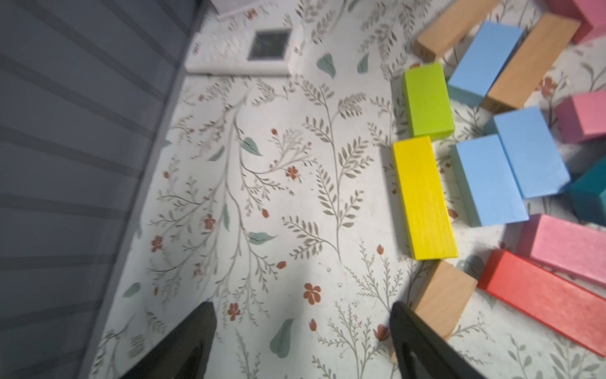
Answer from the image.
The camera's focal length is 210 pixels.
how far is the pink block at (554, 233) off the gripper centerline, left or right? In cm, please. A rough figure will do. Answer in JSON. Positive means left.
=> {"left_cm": -16}
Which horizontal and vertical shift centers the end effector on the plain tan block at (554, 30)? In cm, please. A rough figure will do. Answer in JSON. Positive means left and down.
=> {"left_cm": -19, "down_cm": -12}
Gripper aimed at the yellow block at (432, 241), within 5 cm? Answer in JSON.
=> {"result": false}
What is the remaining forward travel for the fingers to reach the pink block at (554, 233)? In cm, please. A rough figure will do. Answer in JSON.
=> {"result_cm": 5}
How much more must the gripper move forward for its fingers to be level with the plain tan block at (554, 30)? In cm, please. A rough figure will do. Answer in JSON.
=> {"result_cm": 13}
